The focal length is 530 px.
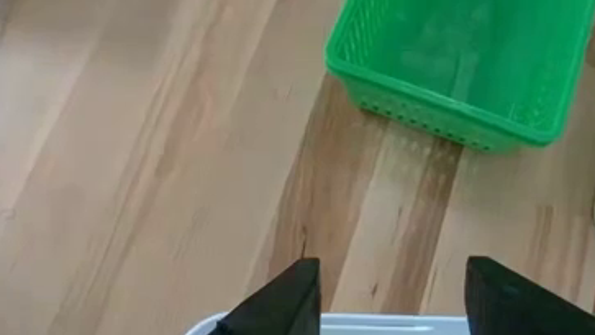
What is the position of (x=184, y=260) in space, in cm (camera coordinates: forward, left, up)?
(28.5, 5.9, -4.9)

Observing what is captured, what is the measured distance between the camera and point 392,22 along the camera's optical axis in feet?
1.042

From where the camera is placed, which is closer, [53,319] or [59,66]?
[53,319]

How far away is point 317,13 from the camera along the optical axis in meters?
0.326

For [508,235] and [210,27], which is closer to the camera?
[508,235]

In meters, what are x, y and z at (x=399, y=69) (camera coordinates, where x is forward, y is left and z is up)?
(0.310, -0.060, 0.057)

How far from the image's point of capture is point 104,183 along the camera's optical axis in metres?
0.301

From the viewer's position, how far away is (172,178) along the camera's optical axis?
0.300 m

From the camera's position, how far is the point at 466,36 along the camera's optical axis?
0.314 m

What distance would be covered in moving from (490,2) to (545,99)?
0.089 meters

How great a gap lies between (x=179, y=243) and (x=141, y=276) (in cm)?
2.5

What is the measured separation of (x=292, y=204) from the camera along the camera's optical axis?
0.954 feet

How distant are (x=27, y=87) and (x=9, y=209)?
0.235ft

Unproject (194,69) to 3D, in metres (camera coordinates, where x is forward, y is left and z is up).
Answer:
(0.319, 0.059, 0.056)

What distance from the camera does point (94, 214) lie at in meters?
0.296

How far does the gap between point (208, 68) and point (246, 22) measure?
3.7 cm

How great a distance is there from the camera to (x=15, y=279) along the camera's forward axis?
28.8cm

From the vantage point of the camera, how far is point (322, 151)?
11.77 inches

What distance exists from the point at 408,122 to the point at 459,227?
2.50 inches

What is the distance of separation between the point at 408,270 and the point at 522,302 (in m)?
0.201
